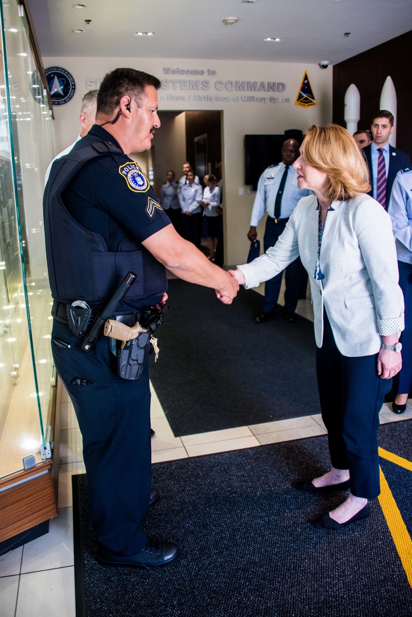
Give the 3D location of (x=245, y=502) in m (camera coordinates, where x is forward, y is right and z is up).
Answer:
(2.13, 0.17, -0.86)

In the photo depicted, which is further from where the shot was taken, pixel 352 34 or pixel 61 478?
pixel 352 34

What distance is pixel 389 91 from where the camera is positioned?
230 inches

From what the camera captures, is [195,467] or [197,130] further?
[197,130]

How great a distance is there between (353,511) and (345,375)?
586mm

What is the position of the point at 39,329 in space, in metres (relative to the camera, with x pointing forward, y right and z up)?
(2.57, -0.89, -0.11)

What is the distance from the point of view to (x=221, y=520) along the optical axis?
2.02 m

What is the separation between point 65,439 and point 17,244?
3.93 feet

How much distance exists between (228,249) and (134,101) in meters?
6.89

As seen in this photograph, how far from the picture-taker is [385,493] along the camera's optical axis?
216cm

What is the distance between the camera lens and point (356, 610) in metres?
1.57

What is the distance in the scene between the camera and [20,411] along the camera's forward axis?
6.76ft

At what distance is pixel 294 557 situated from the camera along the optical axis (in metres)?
1.80

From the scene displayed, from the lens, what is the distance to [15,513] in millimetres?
1836

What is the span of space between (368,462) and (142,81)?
1606mm

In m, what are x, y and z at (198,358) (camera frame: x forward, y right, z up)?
(4.00, -0.06, -0.42)

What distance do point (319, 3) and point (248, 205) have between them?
11.7 ft

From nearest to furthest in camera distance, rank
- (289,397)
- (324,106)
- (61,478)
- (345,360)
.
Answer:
(345,360) → (61,478) → (289,397) → (324,106)

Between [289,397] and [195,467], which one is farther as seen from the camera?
[289,397]

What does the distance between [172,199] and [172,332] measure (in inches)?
226

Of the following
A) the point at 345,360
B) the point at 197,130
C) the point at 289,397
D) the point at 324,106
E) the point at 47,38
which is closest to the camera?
the point at 345,360

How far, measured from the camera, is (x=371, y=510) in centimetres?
206

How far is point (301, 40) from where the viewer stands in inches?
265
